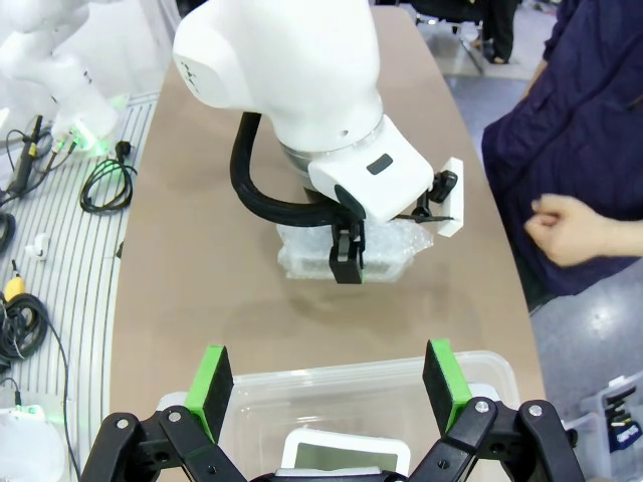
Estimate the distance from the camera to the spot at column 346, row 20. I need it in cm. No need to be exact. Just the number.
19
Between the spot at column 89, row 133 and the spot at column 283, row 177, which is nearer the lens?
spot at column 283, row 177
Is the spot at column 319, row 428 nearer the camera than the spot at column 356, row 296, or is it the reverse?
spot at column 319, row 428
The spot at column 132, row 180 and the spot at column 346, row 20: distance? I need it in cm. No need to be exact. Just the number.
72
distance the spot at column 283, row 177 and the spot at column 356, row 296
I need it in cm. No need to be exact. Just the number.
23
what is distance of the spot at column 132, row 180 to the camera
I need it in cm. No need to be exact. Just the number.
75
